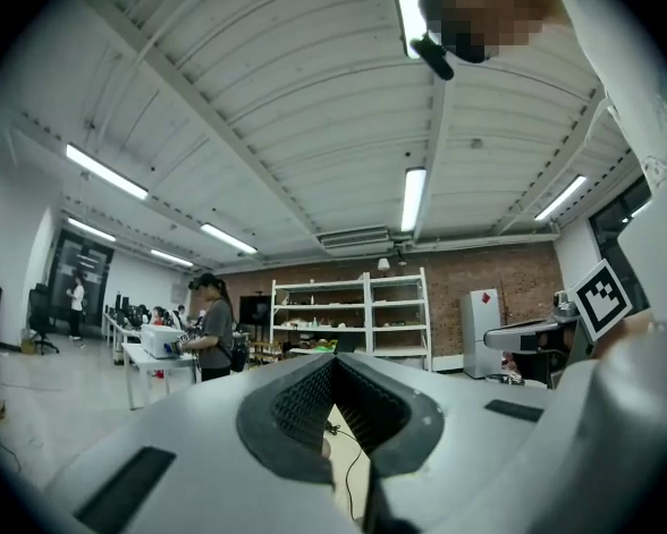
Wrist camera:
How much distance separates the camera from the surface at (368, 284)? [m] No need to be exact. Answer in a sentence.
It's about 2.9m away.
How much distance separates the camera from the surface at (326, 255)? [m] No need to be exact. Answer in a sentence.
It's about 4.0m away.
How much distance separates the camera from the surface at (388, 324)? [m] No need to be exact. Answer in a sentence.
It's about 2.8m away.
